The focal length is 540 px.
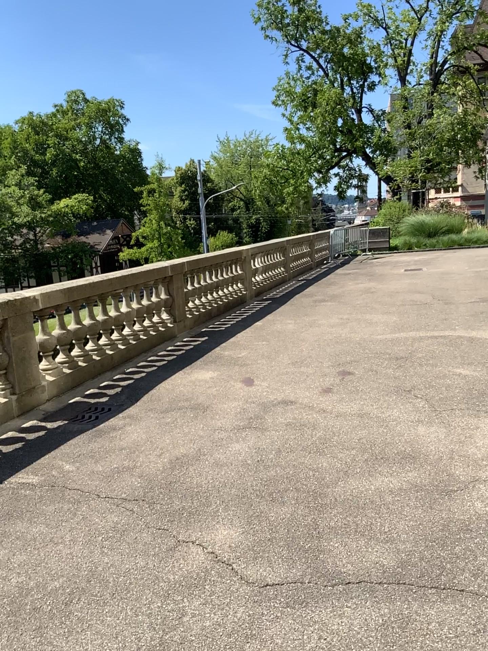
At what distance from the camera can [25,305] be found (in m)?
4.94

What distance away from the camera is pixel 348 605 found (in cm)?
216

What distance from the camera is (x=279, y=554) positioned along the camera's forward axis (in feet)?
8.27

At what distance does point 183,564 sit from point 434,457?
65.1 inches

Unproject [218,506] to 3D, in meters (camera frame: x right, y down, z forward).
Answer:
(-0.13, 1.04, 2.99)

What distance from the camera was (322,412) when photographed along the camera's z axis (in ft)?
13.9

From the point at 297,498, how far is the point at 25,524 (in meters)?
1.50

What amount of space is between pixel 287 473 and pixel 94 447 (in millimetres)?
1540

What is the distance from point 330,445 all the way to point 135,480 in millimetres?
1296

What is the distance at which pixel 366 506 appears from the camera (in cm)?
285

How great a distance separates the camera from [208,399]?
194 inches

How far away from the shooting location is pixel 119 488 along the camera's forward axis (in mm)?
3283

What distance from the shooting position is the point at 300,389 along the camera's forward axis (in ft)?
16.0

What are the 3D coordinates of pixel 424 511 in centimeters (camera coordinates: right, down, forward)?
(92, 98, 275)

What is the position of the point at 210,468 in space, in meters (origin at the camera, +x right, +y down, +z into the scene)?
(-0.20, 0.96, 3.47)

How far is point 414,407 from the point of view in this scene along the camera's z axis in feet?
13.4

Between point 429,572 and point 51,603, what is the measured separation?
1.63 meters

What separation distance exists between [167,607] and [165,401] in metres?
2.83
